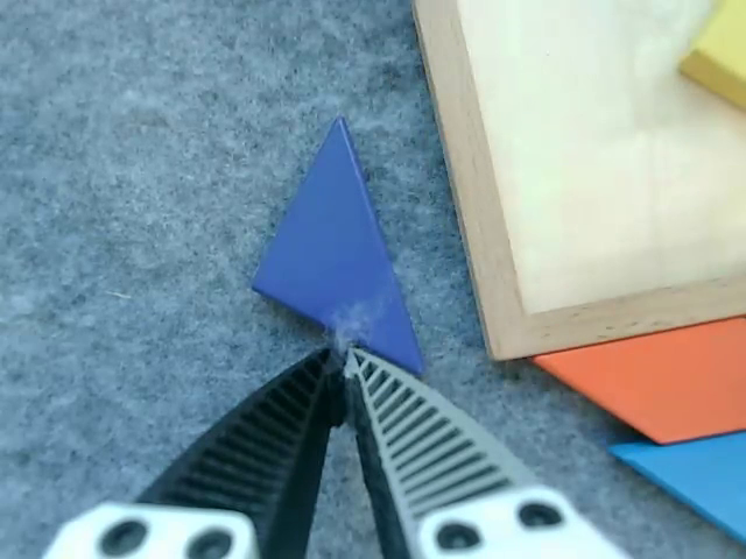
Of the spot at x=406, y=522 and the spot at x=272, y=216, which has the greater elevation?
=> The spot at x=406, y=522.
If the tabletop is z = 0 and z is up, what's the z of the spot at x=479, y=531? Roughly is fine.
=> 6 centimetres.
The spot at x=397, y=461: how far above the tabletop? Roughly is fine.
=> 4 centimetres.
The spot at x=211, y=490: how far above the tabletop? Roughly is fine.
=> 5 centimetres.
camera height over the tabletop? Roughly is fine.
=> 13 centimetres.
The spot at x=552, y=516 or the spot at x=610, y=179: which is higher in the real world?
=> The spot at x=552, y=516.
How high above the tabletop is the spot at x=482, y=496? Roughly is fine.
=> 5 centimetres.
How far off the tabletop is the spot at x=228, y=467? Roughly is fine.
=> 4 centimetres.
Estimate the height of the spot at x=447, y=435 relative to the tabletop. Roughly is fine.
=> 4 centimetres.
